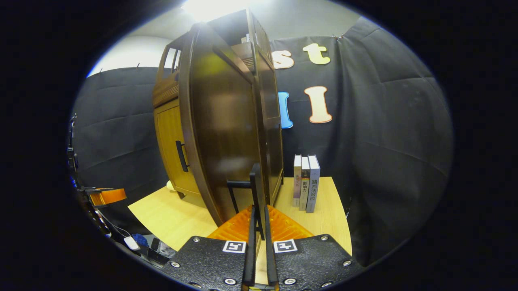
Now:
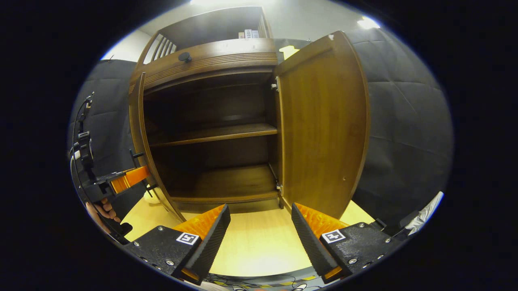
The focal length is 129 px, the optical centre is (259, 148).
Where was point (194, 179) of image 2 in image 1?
hidden
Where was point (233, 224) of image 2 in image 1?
hidden
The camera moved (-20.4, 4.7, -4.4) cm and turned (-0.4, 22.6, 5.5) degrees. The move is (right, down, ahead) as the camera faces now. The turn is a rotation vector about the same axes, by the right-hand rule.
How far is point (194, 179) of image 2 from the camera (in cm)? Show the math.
Same point in image 1: hidden, so can't triangulate
Depth by eye: about 61.1 cm
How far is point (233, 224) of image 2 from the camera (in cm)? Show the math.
Same point in image 1: hidden, so can't triangulate
Depth by eye: about 43.4 cm
